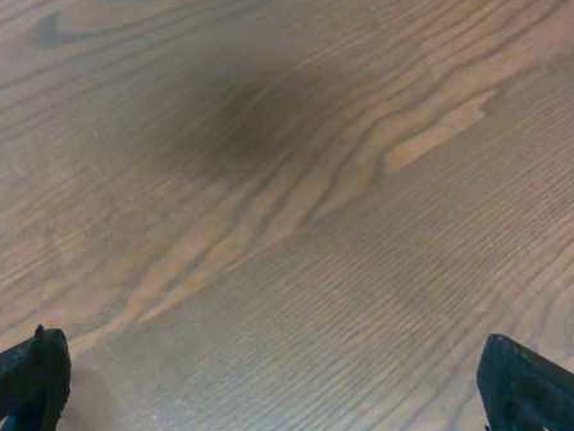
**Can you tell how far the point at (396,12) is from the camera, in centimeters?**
About 38.0 centimeters

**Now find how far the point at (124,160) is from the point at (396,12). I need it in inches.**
About 10.9 inches

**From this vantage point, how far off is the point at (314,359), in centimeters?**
About 30.1 centimeters

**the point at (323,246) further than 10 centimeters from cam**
Yes

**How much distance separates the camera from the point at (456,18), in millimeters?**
About 379 millimeters

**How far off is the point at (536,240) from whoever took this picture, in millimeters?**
About 326 millimeters

